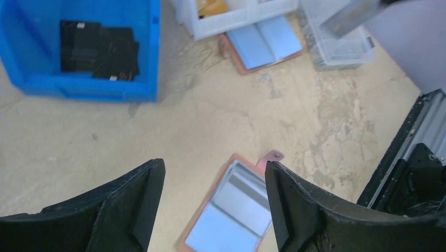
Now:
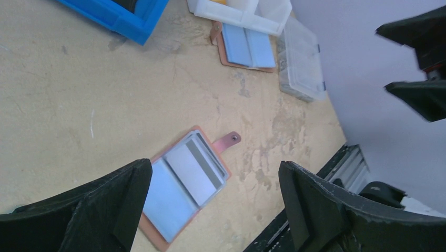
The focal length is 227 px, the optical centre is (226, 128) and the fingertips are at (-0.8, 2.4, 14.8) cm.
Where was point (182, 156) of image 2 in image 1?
[229, 194]
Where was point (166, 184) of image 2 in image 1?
[222, 225]
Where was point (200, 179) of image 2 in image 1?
[252, 209]
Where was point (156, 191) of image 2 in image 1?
[215, 236]
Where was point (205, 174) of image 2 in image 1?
[257, 202]
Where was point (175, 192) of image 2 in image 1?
[233, 230]
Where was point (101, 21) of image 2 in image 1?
[112, 99]
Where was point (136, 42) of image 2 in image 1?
[149, 101]
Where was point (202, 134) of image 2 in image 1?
[243, 161]
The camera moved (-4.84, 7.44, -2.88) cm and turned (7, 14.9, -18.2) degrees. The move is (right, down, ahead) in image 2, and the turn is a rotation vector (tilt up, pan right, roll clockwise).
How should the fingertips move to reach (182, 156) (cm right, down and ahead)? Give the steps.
Same point in image 1: (229, 194)
Lens distortion: small
Without the rotation = (229, 194) rotated by (-7, -14.9, 18.2) degrees = (141, 216)
Parallax in y = 216 - 156 = 60 px
Pixels from centre = 216 - 128 = 88 px
Depth = (focal length × move down - pixels from centre × move ahead) / parallax = (227 × 7.44 - 88 × (-2.88)) / 60 = (1688.88 - (-253.44)) / 60 = 1942.32 / 60 = 32.4 cm
Right of the camera = (x - centre x) × depth / focal length = (182 - 226) × 32.4 / 227 = -6.3 cm
Down from the camera = (y - centre y) × depth / focal length = (156 - 128) × 32.4 / 227 = 4.0 cm
From the fingertips = (right, down, depth) - fingertips = (-6.3, 4.0, 32.4) - (-0.8, 2.4, 14.8) = (-5.5, 1.6, 17.6) cm
Is that point where the fingertips would close? no
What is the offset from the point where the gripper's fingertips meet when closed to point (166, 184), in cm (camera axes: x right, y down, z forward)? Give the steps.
Same point in image 1: (222, 225)
Lens distortion: small
Without the rotation = (222, 225) rotated by (-7, -14.9, 18.2) degrees = (120, 250)
Parallax in y = 250 - 184 = 66 px
Pixels from centre = 250 - 128 = 122 px
Depth = (focal length × move down - pixels from centre × move ahead) / parallax = (227 × 7.44 - 122 × (-2.88)) / 66 = (1688.88 - (-351.36)) / 66 = 2040.24 / 66 = 30.9 cm
Right of the camera = (x - centre x) × depth / focal length = (166 - 226) × 30.9 / 227 = -8.2 cm
Down from the camera = (y - centre y) × depth / focal length = (184 - 128) × 30.9 / 227 = 7.6 cm
From the fingertips = (right, down, depth) - fingertips = (-8.2, 7.6, 30.9) - (-0.8, 2.4, 14.8) = (-7.4, 5.2, 16.1) cm
Is that point where the fingertips would close? no
